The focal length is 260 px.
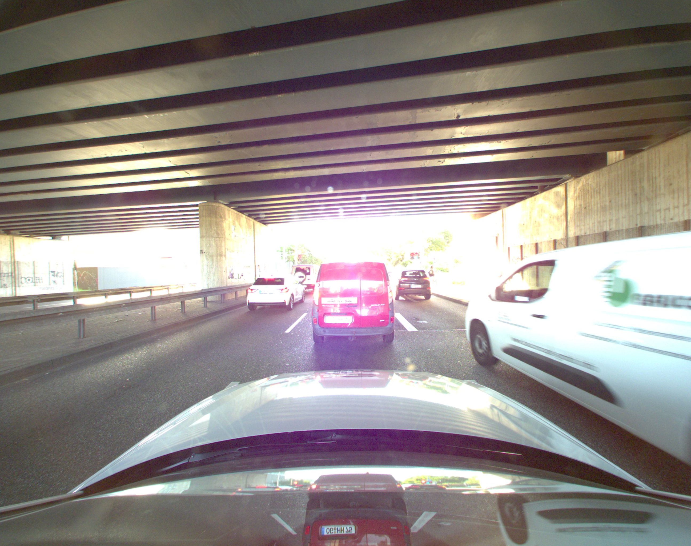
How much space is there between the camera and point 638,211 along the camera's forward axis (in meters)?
7.65

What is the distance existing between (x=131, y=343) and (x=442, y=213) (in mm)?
17648

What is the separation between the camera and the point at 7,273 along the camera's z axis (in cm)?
1935

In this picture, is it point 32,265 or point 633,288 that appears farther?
point 32,265

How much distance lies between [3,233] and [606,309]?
33644 mm

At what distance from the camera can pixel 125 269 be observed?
30.1m

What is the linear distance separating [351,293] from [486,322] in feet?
7.97

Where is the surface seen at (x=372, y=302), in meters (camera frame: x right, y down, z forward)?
(0.44, 0.62, 5.20)

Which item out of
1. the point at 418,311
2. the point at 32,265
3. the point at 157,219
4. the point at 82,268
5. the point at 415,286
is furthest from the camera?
the point at 82,268

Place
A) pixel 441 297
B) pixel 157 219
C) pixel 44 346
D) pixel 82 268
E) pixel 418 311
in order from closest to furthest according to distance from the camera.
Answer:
pixel 44 346 < pixel 418 311 < pixel 441 297 < pixel 157 219 < pixel 82 268

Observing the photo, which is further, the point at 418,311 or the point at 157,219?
the point at 157,219

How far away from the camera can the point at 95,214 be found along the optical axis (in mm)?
15391

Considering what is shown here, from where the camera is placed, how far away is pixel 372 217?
1875 centimetres

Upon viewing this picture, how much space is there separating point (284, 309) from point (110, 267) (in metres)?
29.7

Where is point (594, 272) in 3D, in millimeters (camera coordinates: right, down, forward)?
(2231, 6, 2367)

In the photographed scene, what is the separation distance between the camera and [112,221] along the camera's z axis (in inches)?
697

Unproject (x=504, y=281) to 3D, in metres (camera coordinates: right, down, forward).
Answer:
(2.21, 0.15, 3.70)

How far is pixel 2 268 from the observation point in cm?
1914

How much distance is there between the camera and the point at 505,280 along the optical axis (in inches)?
144

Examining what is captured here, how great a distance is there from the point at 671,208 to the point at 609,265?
26.1 feet

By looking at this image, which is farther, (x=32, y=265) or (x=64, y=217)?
(x=32, y=265)

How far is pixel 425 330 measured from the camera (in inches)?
264

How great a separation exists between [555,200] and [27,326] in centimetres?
1580
